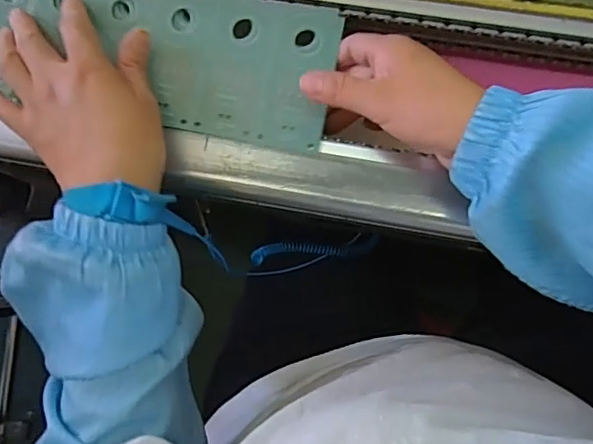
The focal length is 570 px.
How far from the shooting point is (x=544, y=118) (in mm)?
286

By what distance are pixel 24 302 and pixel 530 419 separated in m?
0.322

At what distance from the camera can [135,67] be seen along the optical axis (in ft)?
1.235

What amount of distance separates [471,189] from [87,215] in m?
0.223

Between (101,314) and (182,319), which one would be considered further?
(182,319)

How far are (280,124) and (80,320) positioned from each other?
7.02 inches

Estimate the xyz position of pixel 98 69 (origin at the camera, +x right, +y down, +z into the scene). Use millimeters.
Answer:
(-121, -95, 350)

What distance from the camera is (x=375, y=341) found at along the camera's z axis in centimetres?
53.4

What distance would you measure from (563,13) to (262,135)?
227 mm

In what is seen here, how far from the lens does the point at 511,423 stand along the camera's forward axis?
1.083ft

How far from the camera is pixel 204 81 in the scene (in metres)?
0.398

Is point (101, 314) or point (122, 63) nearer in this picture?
point (101, 314)

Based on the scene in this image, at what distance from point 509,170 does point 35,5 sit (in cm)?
35.5

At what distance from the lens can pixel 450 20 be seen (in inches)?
15.85

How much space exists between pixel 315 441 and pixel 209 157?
0.651ft

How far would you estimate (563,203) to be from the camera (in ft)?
0.976

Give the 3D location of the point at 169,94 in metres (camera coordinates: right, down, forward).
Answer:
(-0.089, -0.091, 0.398)

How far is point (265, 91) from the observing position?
1.288ft

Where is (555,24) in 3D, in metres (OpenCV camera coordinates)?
(0.186, -0.142, 0.392)

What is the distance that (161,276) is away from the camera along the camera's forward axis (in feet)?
1.143
